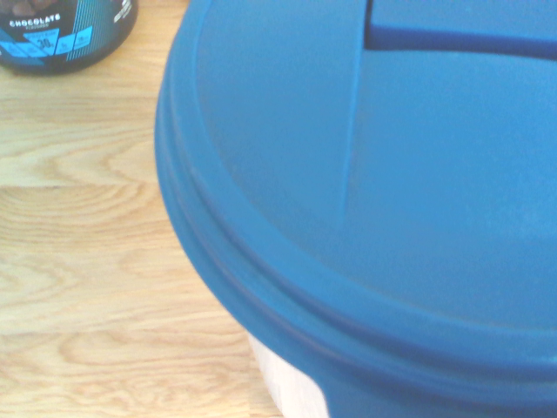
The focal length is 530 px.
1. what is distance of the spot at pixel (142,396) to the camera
0.282 m
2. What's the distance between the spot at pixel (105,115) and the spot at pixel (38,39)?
0.067 m
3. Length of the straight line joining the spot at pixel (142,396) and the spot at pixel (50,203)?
0.142 m
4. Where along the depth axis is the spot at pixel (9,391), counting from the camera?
0.281 m
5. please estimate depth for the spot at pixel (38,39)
0.371 m
